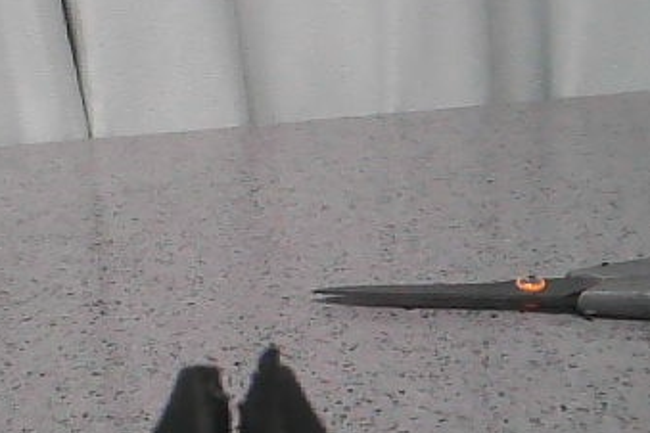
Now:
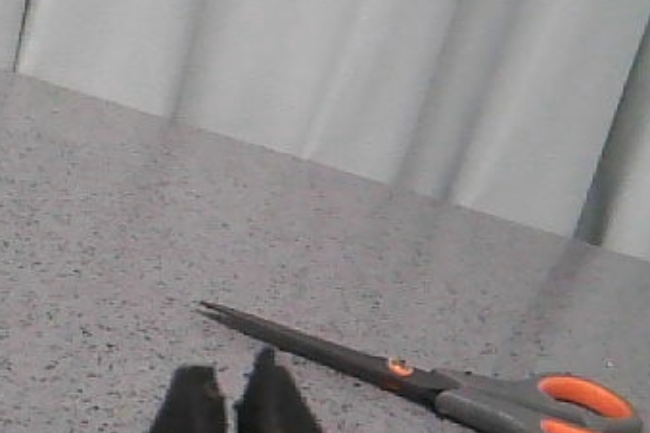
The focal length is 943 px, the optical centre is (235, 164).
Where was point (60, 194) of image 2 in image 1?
[158, 237]
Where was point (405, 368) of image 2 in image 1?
[537, 283]
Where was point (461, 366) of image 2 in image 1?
[599, 260]
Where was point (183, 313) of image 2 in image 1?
[302, 307]
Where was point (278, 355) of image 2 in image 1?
[406, 315]
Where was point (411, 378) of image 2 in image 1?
[546, 291]
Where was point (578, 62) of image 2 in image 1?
out of view
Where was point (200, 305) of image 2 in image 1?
[315, 294]
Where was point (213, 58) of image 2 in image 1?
[266, 52]
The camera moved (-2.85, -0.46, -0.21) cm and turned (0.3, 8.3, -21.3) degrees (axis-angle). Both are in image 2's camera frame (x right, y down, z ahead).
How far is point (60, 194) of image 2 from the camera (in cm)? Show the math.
Same point in image 1: (158, 237)
Lens distortion: small
With the camera's turn undone = (158, 237) rotated by (-0.3, -8.3, 21.3) degrees = (-2, 184)
Parallax in x = -2 - 60 = -62 px
Pixels from centre = -2 - 235 = -237 px
Depth = (focal length × move right - pixels from centre × move ahead) / parallax = (943 × (-2.85) - (-237) × (-0.21)) / (-62) = (-2687.55 - 49.77) / (-62) = -2737.32 / (-62) = 44.2 cm
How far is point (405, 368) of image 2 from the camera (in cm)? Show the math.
Same point in image 1: (537, 283)
Lens distortion: small
With the camera's turn undone = (537, 283) rotated by (-0.3, -8.3, 21.3) degrees = (333, 358)
Parallax in x = 333 - 405 = -72 px
Pixels from centre = 333 - 235 = 98 px
Depth = (focal length × move right - pixels from centre × move ahead) / parallax = (943 × (-2.85) - 98 × (-0.21)) / (-72) = (-2687.55 - (-20.58)) / (-72) = -2666.97 / (-72) = 37.0 cm
